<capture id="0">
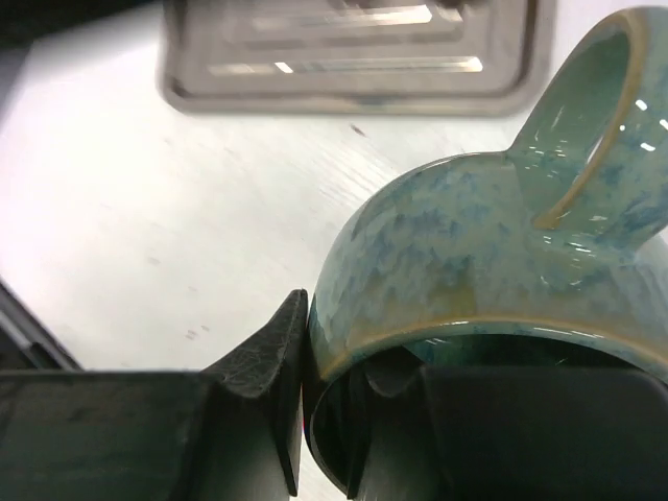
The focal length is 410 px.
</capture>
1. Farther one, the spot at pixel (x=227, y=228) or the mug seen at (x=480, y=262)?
It's the spot at pixel (x=227, y=228).
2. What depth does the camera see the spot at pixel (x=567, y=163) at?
Depth: 85 mm.
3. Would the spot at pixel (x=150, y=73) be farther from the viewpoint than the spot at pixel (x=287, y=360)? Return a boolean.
true
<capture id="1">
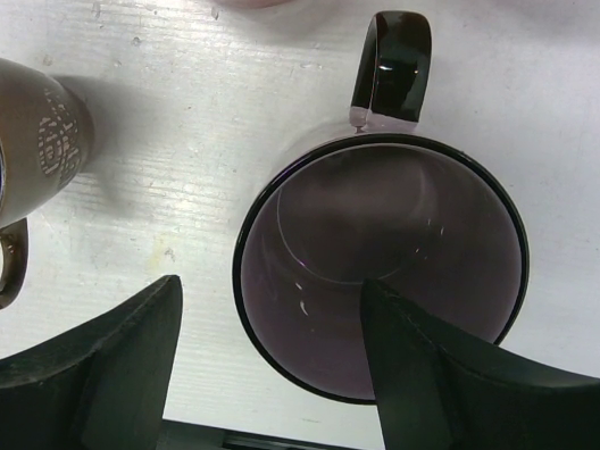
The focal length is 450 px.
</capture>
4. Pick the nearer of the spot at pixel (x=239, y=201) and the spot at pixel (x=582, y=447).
The spot at pixel (x=582, y=447), I think.
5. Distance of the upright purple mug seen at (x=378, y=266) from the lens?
Looks like 220 mm.
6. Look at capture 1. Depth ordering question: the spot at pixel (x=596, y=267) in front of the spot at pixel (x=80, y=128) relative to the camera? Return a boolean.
false
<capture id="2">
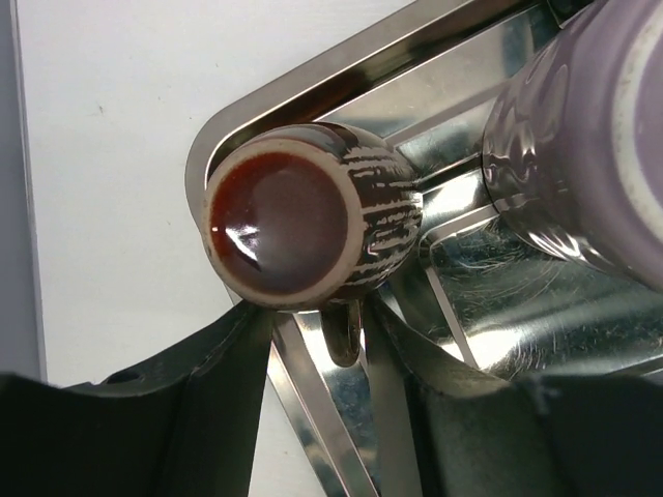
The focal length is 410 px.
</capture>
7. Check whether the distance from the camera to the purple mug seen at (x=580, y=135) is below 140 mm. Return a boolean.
true
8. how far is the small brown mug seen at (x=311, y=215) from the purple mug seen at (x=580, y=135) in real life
It comes to 61 mm.
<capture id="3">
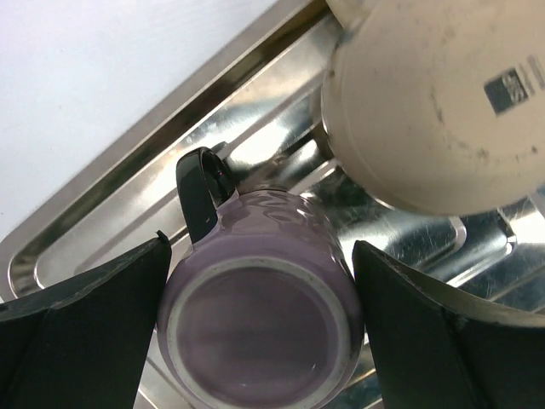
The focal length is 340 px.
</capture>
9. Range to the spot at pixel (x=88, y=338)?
Roughly 86 mm.
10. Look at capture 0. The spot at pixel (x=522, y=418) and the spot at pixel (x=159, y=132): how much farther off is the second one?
About 377 mm further away.
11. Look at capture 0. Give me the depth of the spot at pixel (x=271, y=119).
It's about 370 mm away.
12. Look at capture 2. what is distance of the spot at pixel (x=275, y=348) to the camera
About 189 mm.
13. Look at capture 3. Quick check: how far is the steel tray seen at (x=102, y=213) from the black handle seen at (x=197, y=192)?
About 108 mm apart.
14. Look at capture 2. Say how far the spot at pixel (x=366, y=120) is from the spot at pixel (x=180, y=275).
116 mm
